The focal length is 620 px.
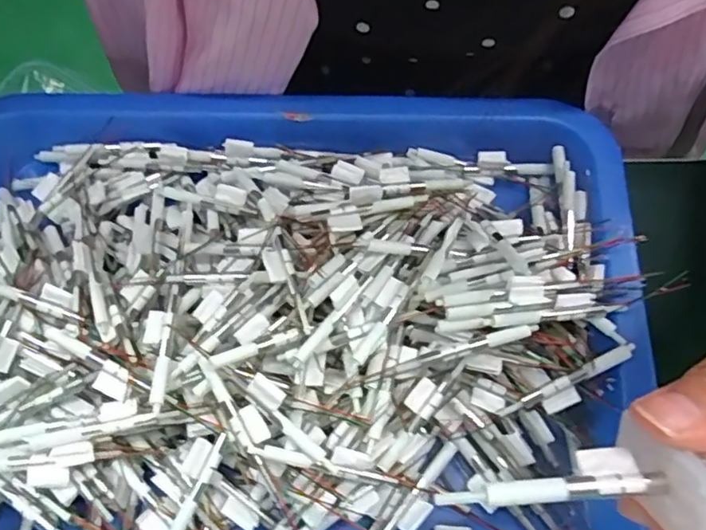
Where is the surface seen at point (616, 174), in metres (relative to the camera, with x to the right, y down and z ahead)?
(0.122, -0.042, 0.288)

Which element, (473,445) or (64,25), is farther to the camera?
(64,25)

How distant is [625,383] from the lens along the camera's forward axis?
252 millimetres

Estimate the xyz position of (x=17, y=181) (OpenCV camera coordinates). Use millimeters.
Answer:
(-176, -44, 327)

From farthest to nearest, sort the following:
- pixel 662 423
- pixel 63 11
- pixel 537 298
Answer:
pixel 63 11 → pixel 537 298 → pixel 662 423

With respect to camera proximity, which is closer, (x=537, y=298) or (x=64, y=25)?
(x=537, y=298)

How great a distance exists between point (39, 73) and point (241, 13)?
0.87 metres

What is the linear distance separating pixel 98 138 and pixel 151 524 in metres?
0.19

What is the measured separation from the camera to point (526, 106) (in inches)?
12.12

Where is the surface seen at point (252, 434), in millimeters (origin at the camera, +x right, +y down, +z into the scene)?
(-39, 67, 244)

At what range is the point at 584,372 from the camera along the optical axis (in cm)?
25.0

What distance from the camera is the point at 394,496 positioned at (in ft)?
0.84

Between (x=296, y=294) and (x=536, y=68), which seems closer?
(x=296, y=294)

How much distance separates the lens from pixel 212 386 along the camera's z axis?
0.25 m

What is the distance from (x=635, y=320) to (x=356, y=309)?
0.380 feet

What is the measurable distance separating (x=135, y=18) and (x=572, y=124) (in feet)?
0.72

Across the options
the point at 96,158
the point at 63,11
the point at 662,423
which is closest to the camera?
the point at 662,423

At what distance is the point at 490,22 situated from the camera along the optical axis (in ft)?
0.85

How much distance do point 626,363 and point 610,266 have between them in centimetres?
4.3

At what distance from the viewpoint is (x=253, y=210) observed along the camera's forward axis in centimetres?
29.4

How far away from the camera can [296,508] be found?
24.9 centimetres

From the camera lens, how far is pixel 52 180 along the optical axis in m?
0.31

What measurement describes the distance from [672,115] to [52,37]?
133.8cm
